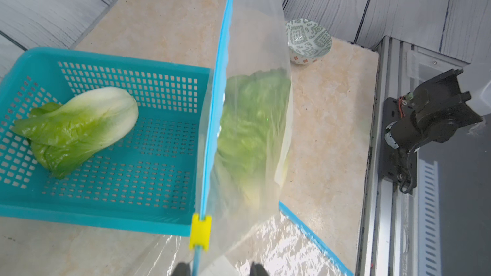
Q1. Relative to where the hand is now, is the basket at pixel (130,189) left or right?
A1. left

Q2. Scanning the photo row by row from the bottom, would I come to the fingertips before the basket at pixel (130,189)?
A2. yes

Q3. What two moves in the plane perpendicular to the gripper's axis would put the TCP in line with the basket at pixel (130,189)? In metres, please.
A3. left: 0.142; down: 0.146

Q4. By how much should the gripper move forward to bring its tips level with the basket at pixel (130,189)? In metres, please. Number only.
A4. 0.240

